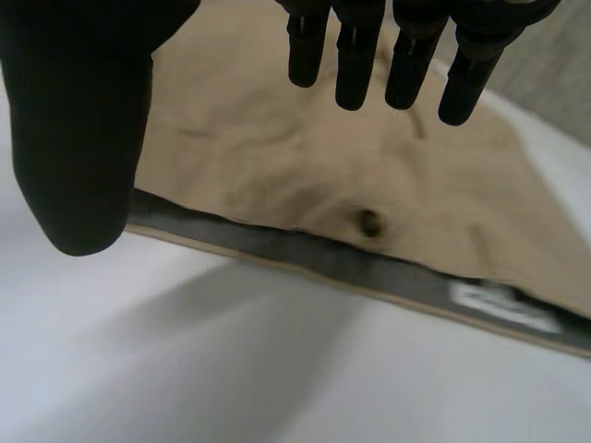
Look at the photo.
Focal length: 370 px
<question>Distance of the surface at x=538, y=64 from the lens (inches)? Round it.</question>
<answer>The camera is separated from the surface at x=538, y=64 by 24in.</answer>
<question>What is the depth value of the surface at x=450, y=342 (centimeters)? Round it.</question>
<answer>From where the picture was taken, the surface at x=450, y=342 is about 20cm away.</answer>
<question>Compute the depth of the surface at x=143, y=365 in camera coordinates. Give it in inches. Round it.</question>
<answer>The surface at x=143, y=365 has a depth from the camera of 6in.</answer>
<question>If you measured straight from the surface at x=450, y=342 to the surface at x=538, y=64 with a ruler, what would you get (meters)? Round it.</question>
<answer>The Euclidean distance from the surface at x=450, y=342 to the surface at x=538, y=64 measures 0.62m.</answer>
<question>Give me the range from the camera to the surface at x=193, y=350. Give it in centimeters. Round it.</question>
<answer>From the viewpoint of this photo, the surface at x=193, y=350 is 16cm away.</answer>
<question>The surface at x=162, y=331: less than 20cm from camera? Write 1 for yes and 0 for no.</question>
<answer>1</answer>
